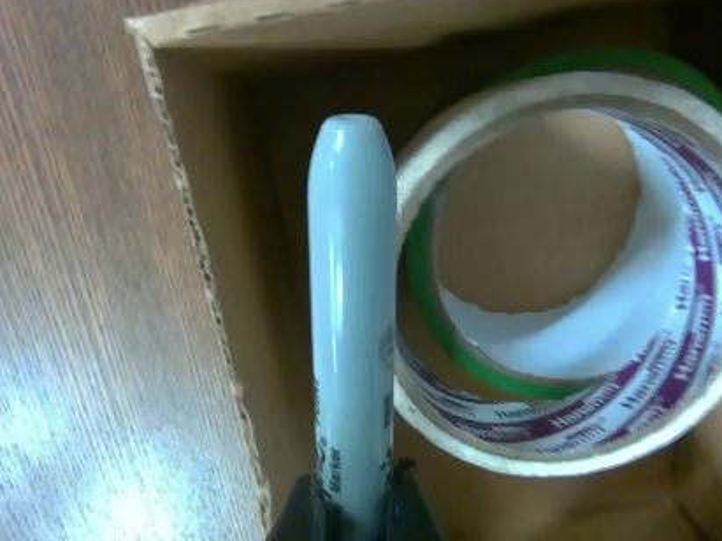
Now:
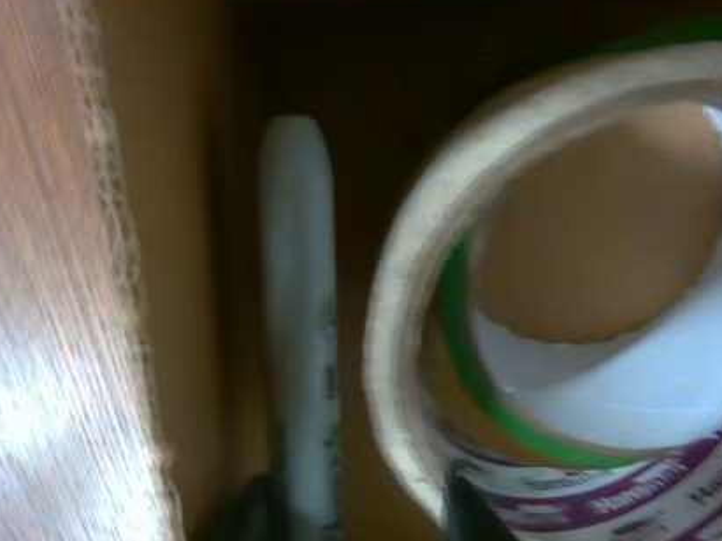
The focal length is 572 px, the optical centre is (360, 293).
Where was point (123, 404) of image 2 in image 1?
[117, 396]
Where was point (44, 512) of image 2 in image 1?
[45, 497]
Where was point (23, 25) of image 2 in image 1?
[39, 81]
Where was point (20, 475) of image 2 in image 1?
[24, 463]
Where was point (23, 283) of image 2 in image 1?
[33, 293]
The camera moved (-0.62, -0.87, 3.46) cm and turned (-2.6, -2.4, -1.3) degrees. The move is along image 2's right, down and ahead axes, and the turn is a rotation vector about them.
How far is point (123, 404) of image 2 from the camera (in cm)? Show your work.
Match in image 1: (117, 396)
Lens distortion: small
Without the rotation = (117, 396) rotated by (2.6, 2.4, 1.3) degrees = (144, 363)
Parallax in y = 363 − 404 = -41 px
Pixels from centre = 363 − 293 = 70 px
Depth = (focal length × move down − pixels from centre × move ahead) ÷ parallax = (572 × (-0.87) − 70 × 3.46) ÷ (-41) = (-497.64 − 242.2) ÷ (-41) = -739.84 ÷ (-41) = 18.0 cm
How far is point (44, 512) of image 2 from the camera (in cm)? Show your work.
Match in image 1: (45, 497)
Lens distortion: small
Without the rotation = (45, 497) rotated by (2.6, 2.4, 1.3) degrees = (76, 458)
Parallax in y = 458 − 512 = -54 px
Pixels from centre = 458 − 293 = 165 px
Depth = (focal length × move down − pixels from centre × move ahead) ÷ parallax = (572 × (-0.87) − 165 × 3.46) ÷ (-54) = (-497.64 − 570.9) ÷ (-54) = -1068.54 ÷ (-54) = 19.8 cm
